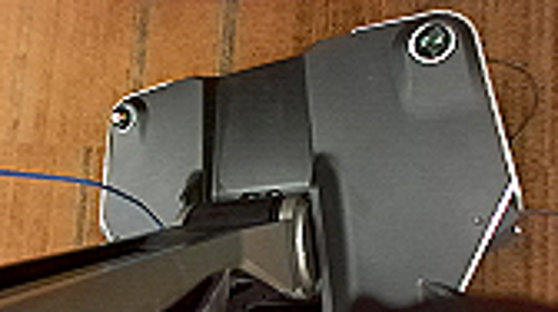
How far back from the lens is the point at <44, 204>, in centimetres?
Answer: The depth is 104.8 cm.
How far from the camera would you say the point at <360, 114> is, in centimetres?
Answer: Estimated at 41.5 cm.
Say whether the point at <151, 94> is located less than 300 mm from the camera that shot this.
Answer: no
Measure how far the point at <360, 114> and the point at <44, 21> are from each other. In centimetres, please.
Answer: About 131.8 cm apart.
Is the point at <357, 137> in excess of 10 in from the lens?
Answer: yes
